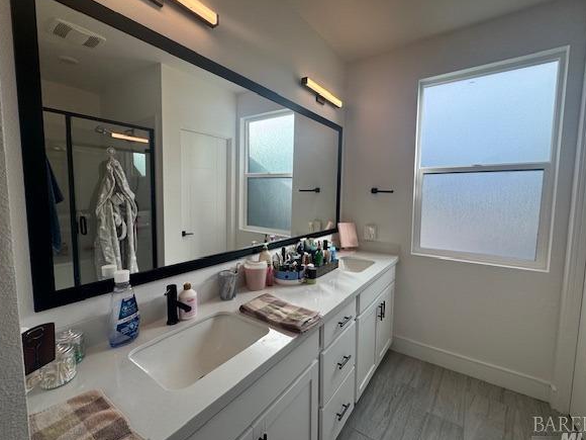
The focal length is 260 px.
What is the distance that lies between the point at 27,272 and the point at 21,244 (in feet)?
0.27

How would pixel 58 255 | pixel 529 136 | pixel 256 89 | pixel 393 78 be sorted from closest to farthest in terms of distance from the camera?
pixel 58 255 < pixel 256 89 < pixel 529 136 < pixel 393 78

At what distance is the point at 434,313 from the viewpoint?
83.6 inches

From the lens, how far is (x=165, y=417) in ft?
2.03

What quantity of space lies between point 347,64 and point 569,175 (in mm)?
1823

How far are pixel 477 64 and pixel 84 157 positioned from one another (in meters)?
2.40

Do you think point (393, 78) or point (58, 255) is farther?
point (393, 78)

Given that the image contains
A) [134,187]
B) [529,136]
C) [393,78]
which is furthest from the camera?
[393,78]

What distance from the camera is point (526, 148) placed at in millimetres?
1788

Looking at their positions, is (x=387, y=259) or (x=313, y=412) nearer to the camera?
(x=313, y=412)

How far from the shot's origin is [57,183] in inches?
31.7

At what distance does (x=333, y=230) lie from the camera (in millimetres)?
2411

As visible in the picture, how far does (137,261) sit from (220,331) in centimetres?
44

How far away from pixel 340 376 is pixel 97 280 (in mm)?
1195

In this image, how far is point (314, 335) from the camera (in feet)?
3.62

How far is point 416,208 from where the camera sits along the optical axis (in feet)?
7.18

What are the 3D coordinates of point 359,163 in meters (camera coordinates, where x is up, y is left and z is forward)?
(0.52, -0.60, 2.38)

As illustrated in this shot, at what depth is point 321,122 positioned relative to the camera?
212 cm

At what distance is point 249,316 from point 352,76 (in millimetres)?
2229

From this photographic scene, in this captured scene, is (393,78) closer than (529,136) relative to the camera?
No

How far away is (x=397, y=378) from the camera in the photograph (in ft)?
6.47

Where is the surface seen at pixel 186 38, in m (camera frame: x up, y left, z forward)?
(0.78, 0.46, 1.12)

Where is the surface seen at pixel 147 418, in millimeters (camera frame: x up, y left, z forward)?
(-460, 340, 615)
